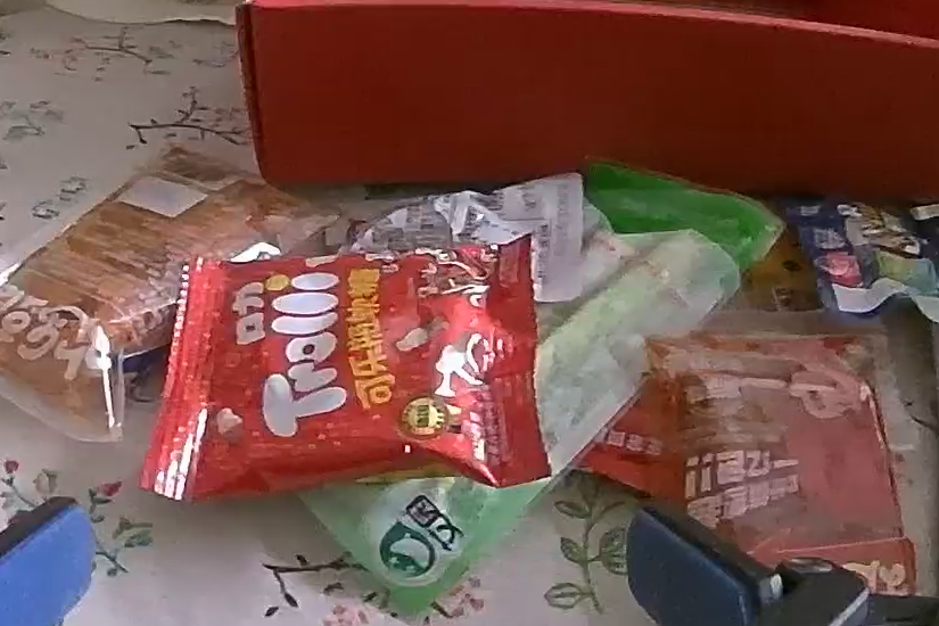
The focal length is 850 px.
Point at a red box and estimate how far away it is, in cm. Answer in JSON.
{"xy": [471, 23], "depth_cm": 24.8}
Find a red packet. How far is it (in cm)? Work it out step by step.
Pixel: (307, 372)
Endpoints: (166, 384), (533, 360)
Apparent size = √((533 - 166)² + (384 - 360)²) = 368 px
True size ≈ 10.0 cm
Depth = focal length × true size / apparent size = 850 × 10.0 / 368 = 23.1 cm
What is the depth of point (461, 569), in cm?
20.6
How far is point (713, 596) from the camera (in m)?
0.101
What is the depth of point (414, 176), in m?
0.290
